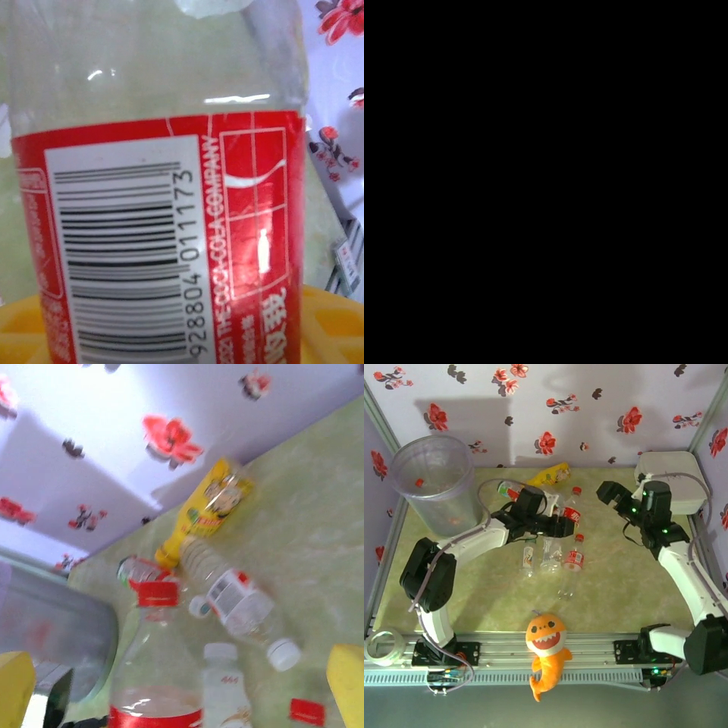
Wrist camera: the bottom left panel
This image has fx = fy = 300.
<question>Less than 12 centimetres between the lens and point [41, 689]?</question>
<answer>no</answer>
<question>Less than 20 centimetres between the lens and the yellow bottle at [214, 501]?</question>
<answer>no</answer>
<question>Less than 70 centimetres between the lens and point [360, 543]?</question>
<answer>yes</answer>
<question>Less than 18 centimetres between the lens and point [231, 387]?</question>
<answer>no</answer>
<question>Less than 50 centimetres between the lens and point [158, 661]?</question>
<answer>yes</answer>
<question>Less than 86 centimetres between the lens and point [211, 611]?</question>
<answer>yes</answer>
